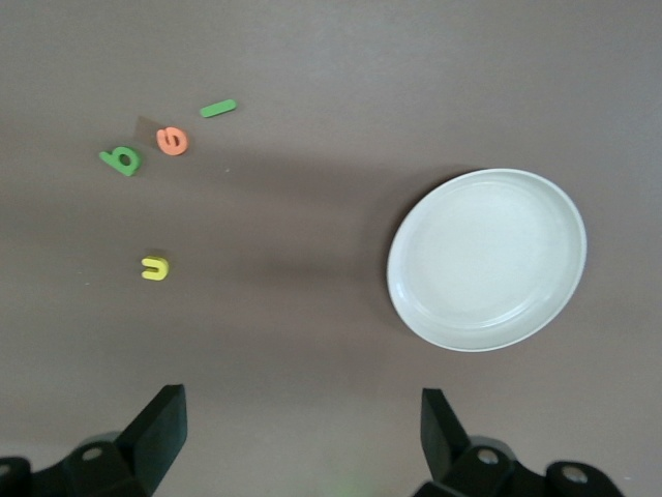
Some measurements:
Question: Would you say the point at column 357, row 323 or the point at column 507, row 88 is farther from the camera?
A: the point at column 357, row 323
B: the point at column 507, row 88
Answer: A

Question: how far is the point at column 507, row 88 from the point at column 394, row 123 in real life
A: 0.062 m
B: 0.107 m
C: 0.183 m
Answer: B

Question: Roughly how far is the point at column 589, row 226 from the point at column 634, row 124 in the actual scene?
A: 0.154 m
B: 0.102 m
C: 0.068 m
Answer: B

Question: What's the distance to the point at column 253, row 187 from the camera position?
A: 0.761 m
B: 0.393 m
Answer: B

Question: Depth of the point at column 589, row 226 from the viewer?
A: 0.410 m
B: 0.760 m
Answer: A

